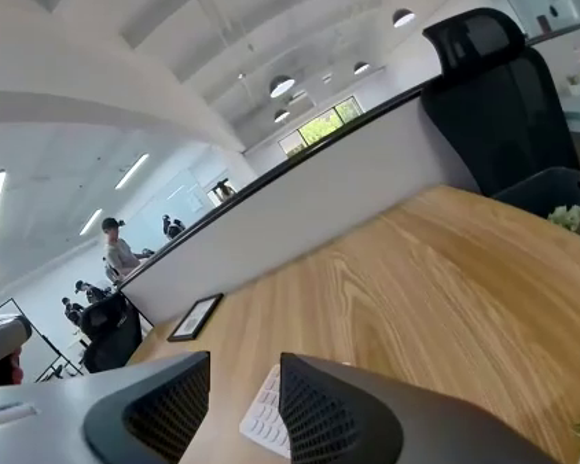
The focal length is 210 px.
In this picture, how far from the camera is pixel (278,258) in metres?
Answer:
0.67 m or so.
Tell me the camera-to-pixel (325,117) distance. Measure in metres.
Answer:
About 6.05 m from the camera.
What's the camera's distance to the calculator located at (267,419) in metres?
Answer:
Its depth is about 0.21 m.
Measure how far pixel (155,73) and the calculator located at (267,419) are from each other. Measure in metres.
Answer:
Around 4.08 m, point to point.
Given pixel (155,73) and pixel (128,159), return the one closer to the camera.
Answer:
The nearer one is pixel (155,73).
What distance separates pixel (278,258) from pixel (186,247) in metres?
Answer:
About 0.32 m.
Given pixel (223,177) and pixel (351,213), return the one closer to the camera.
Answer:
Should be pixel (351,213).
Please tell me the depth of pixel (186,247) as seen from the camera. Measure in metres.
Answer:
0.66 m, roughly.
